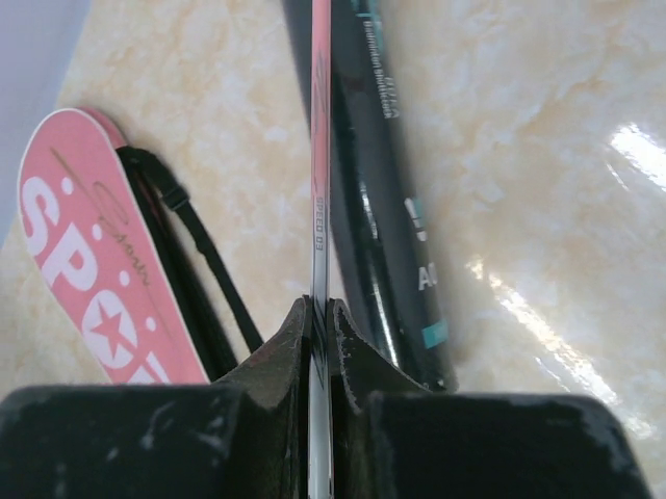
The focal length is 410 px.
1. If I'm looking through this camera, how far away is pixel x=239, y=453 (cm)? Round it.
3cm
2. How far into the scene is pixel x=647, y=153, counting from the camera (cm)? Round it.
24cm
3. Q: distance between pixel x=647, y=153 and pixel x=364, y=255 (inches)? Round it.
7in
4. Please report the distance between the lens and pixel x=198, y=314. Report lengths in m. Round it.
0.41m
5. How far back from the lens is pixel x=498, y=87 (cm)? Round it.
27cm
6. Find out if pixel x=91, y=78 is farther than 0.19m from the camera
yes
